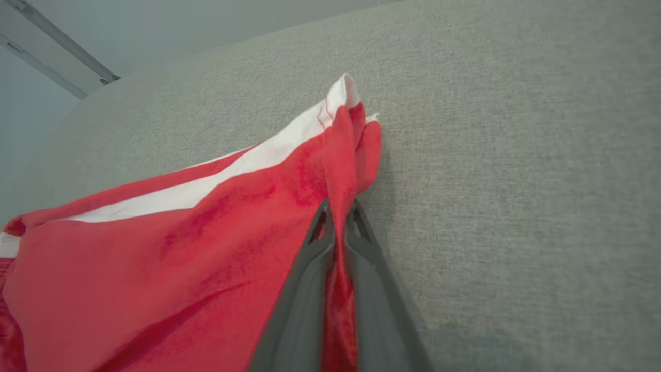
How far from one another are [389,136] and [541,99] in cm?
8.2

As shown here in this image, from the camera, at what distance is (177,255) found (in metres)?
0.15

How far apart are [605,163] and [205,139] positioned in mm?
255

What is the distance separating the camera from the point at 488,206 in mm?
118

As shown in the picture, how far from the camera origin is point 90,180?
0.845 feet

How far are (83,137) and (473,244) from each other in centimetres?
45.6

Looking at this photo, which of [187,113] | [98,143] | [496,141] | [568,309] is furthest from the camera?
[98,143]

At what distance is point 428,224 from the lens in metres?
0.12

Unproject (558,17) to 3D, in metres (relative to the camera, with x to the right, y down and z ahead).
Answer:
(0.151, -0.113, 0.161)

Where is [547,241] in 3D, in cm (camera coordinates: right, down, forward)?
(9.0, 2.2, 10.4)

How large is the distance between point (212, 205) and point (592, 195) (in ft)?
0.62

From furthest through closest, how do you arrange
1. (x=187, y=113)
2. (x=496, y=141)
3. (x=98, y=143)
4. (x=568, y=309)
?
(x=98, y=143) > (x=187, y=113) > (x=496, y=141) > (x=568, y=309)

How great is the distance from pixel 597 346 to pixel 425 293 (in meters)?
0.06

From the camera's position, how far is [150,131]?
0.849 ft

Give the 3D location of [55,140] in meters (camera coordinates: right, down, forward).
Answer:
(-0.435, -0.075, 0.379)

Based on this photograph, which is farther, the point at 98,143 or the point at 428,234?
the point at 98,143

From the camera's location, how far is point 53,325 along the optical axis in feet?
0.51

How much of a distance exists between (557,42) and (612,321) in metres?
0.16

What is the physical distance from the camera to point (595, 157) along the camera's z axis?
0.11 metres

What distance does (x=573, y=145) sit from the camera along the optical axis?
0.387ft

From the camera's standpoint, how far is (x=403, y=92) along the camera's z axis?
16.7 cm

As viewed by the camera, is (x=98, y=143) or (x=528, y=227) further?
(x=98, y=143)

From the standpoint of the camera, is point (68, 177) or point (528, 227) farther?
point (68, 177)
